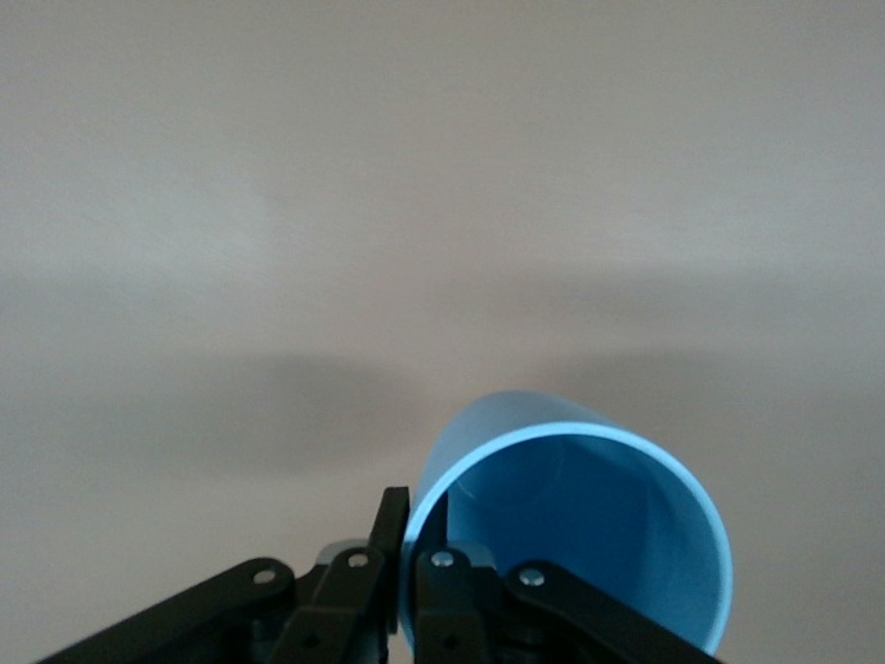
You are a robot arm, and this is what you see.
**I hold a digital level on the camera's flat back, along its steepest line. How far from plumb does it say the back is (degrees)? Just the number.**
82

